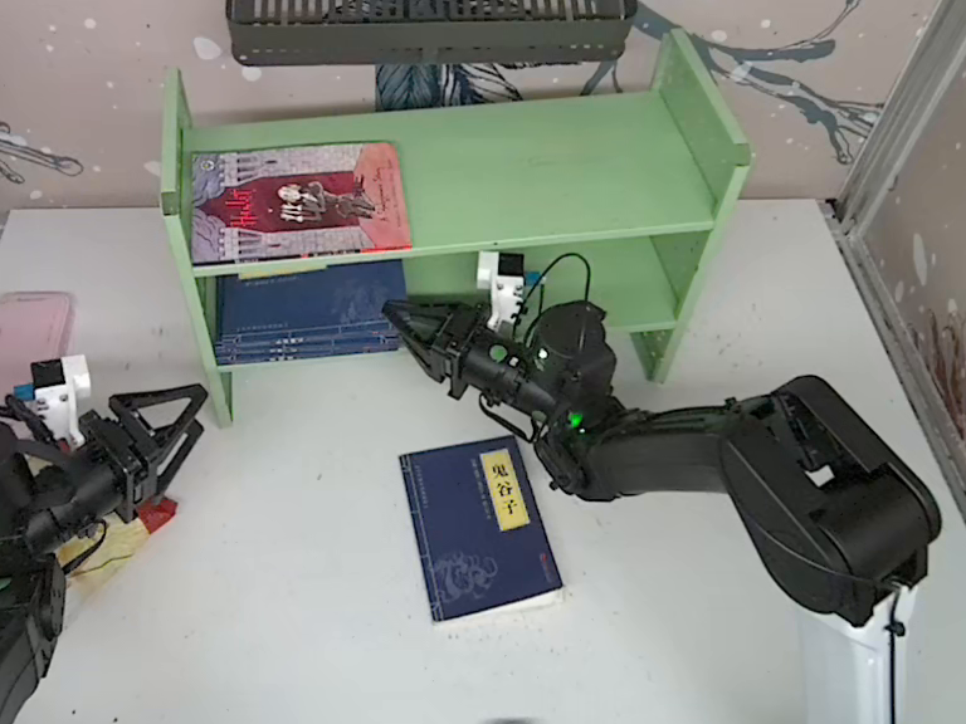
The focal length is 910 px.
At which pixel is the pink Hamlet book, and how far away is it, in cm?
(248, 202), 84.7 cm
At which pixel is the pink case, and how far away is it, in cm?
(22, 328), 107.6 cm
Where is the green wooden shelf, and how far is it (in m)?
(595, 200), 0.871 m
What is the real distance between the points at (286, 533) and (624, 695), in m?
0.36
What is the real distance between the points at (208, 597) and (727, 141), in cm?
65.1
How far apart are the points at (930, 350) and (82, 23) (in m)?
1.08
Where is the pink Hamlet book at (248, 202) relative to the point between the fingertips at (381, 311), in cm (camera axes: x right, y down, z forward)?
-12.4, -10.1, -5.5
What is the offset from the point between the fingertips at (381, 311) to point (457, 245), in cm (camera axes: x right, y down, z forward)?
6.7, -6.1, -7.9
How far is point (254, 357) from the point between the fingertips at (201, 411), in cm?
12.8
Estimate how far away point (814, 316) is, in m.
1.12
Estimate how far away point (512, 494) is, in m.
0.94
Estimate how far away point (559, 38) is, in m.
0.93
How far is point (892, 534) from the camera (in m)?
0.55
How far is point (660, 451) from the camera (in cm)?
67.1
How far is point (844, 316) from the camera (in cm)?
112.6
